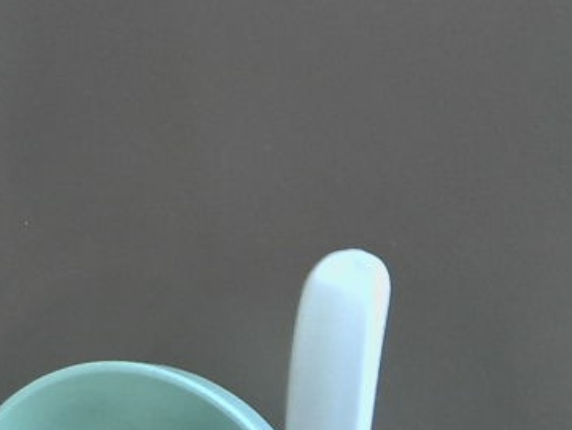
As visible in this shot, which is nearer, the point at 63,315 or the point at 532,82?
the point at 532,82

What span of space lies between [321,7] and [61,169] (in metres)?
0.13

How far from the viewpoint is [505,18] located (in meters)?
0.26

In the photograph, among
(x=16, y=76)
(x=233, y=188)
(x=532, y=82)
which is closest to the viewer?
(x=532, y=82)

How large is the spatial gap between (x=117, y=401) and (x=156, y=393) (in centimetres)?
1.5

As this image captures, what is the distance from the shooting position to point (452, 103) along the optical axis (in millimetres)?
268

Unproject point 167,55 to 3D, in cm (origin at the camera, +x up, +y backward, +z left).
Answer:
(6.5, -29.5, 4.8)

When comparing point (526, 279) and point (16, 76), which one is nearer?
point (526, 279)

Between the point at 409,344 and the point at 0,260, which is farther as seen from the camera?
the point at 0,260

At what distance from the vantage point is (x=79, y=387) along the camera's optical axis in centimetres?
25.2

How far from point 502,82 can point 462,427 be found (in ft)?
0.40

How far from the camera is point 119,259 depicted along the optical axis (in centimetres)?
30.0

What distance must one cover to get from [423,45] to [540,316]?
0.10m

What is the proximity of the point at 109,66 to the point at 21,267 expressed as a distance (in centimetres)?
9.3

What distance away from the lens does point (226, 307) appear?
0.29m

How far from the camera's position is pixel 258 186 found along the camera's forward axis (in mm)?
285

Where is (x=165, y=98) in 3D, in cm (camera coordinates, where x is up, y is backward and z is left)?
(4.7, -29.5, 4.9)

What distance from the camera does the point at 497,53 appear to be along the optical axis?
0.867 feet

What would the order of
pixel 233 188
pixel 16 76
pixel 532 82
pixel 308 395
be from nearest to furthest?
pixel 308 395 < pixel 532 82 < pixel 233 188 < pixel 16 76

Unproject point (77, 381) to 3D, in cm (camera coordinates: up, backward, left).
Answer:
(-5.5, -24.9, 7.0)

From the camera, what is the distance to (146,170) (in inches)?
11.69

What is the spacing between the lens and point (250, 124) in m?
0.29

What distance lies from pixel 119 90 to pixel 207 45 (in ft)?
0.14
